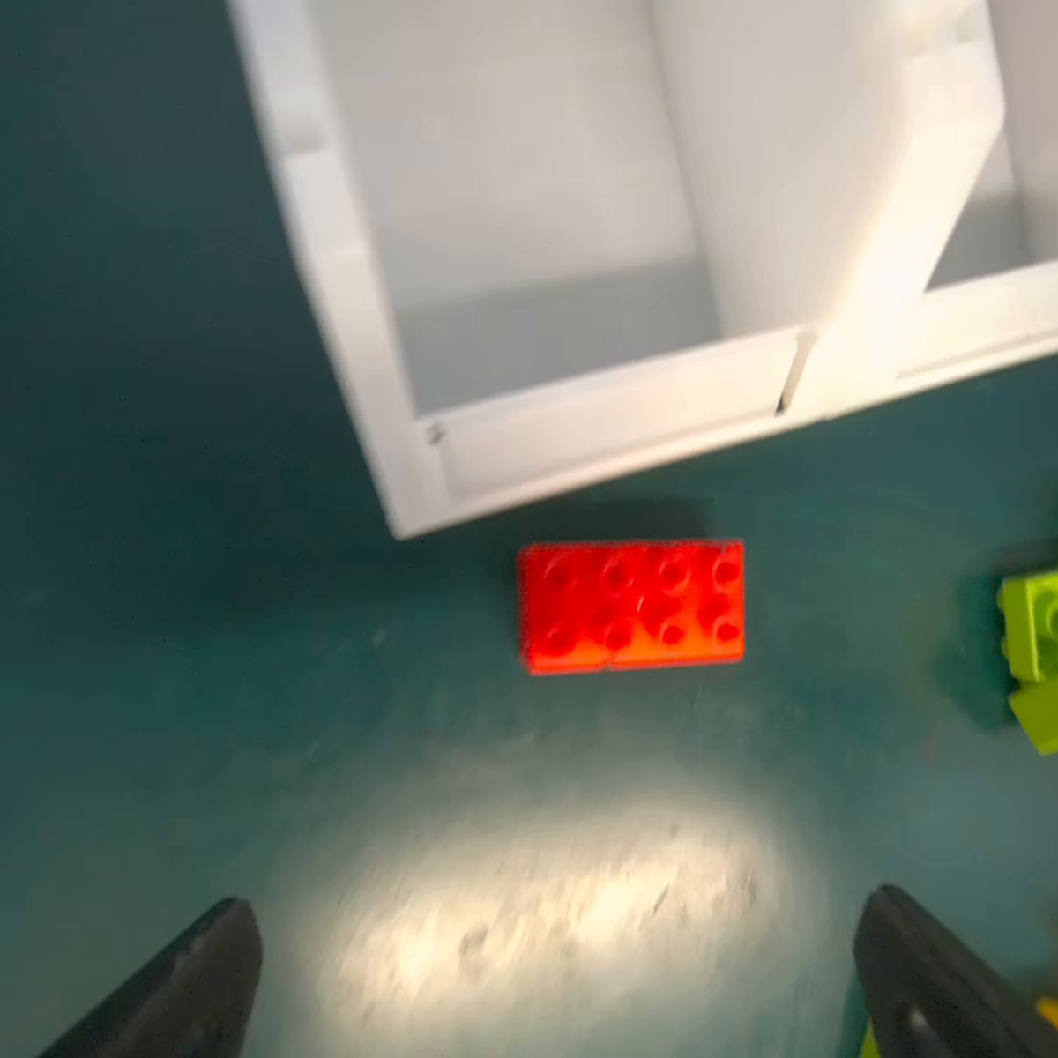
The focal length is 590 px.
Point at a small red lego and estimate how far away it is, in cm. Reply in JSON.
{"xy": [618, 604], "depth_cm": 16.5}
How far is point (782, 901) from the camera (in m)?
0.20
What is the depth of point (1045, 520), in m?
0.22
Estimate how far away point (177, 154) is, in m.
0.15
